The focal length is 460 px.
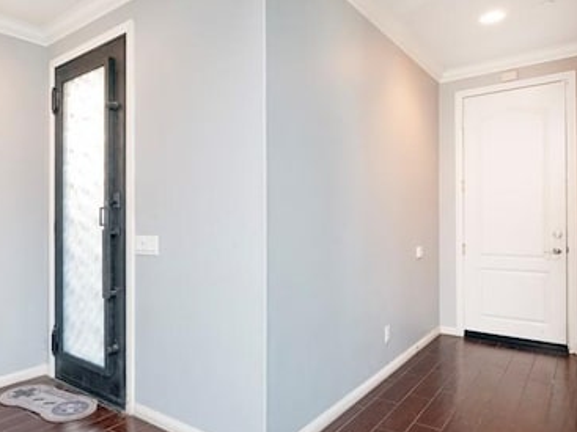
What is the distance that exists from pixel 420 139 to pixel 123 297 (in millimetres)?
3099

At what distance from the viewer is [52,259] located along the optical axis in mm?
3393

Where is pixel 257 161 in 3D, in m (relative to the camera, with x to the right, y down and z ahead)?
(-0.17, -0.28, 2.30)

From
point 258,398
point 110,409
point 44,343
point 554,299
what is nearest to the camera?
point 258,398

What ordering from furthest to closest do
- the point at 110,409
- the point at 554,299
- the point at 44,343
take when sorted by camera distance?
the point at 554,299
the point at 44,343
the point at 110,409

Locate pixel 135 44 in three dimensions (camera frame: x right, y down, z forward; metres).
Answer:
(-0.98, -1.10, 2.82)

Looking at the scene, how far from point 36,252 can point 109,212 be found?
978 mm

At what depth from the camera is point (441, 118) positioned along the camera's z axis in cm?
510

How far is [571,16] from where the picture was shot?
152 inches

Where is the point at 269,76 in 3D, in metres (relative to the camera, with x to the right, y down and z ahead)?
(-0.11, -0.70, 2.30)

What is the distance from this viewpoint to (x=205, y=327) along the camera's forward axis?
8.16 feet

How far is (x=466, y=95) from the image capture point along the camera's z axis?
4.99m

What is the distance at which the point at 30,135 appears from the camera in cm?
333

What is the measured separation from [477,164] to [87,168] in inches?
149

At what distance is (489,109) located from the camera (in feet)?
16.1

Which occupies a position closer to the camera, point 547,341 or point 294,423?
point 294,423

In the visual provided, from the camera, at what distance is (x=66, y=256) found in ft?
10.9

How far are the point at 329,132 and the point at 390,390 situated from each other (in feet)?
6.28

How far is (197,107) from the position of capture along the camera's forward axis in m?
2.52

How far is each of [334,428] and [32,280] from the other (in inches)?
96.8

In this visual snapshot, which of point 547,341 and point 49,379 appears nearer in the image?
point 49,379

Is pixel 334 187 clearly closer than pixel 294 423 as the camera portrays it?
No

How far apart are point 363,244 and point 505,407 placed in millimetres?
1372
